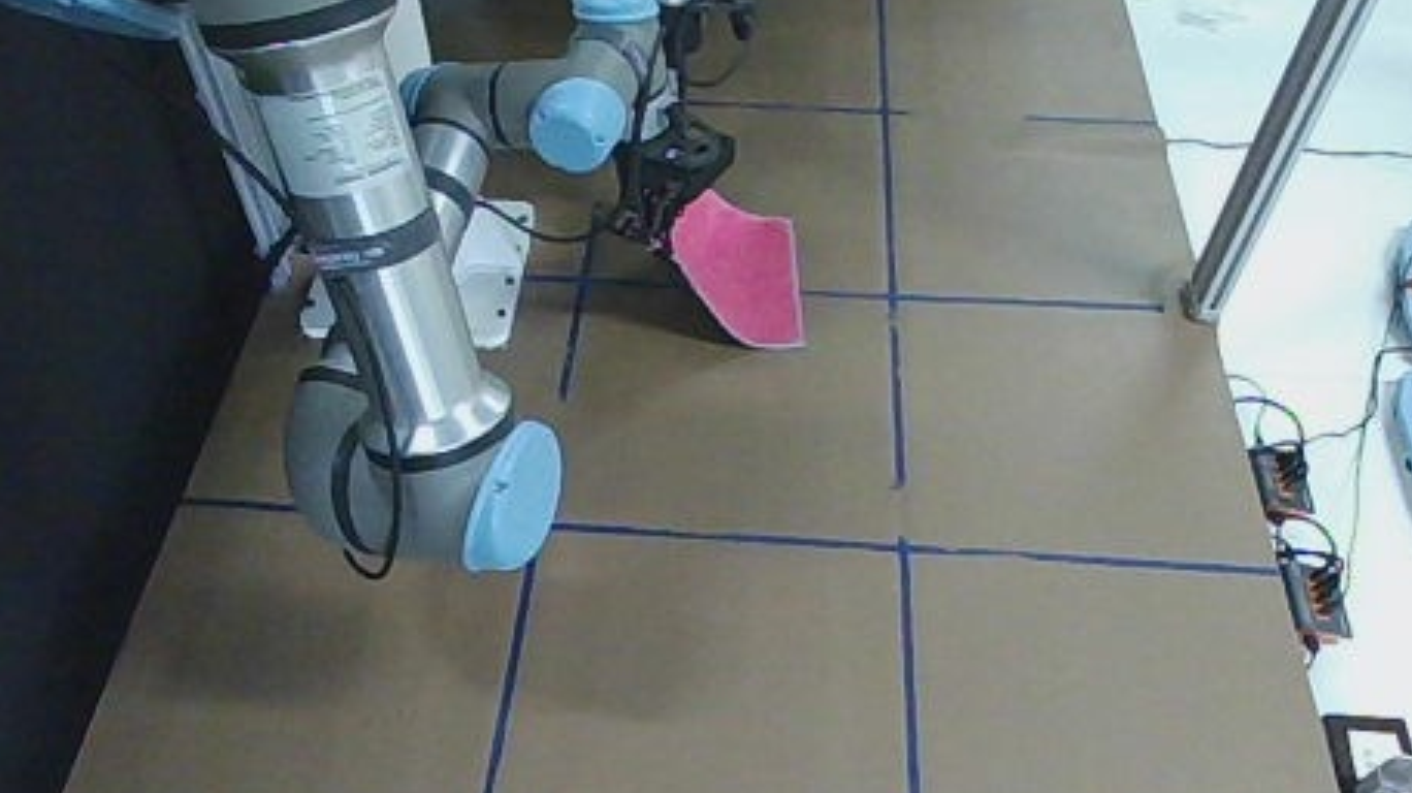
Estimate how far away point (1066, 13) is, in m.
1.860
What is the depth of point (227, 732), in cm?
110.9
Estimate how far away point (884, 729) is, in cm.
111.2
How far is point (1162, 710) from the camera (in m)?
1.126
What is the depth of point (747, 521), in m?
1.260
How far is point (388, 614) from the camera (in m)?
1.187
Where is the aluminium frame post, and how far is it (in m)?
(1283, 153), 1.233 m
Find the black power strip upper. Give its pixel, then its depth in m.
(1280, 469), 1.381 m
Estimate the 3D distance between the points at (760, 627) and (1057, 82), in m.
1.095
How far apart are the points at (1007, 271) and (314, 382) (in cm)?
95.3
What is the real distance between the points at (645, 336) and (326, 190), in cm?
74.0
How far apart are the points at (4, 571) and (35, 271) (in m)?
0.291
